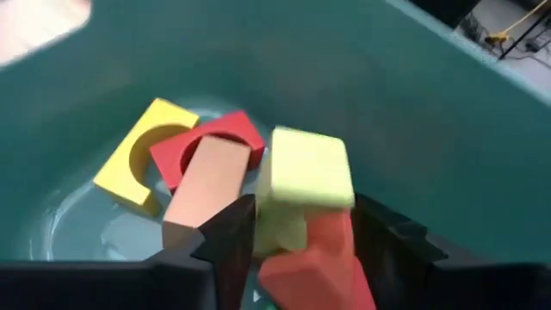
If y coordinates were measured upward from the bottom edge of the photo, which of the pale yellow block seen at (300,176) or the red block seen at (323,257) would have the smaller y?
the red block
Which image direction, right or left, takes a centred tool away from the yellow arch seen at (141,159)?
right
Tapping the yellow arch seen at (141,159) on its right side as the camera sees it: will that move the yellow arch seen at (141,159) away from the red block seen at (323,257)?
yes
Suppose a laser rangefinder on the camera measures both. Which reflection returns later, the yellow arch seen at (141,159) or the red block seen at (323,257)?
the yellow arch
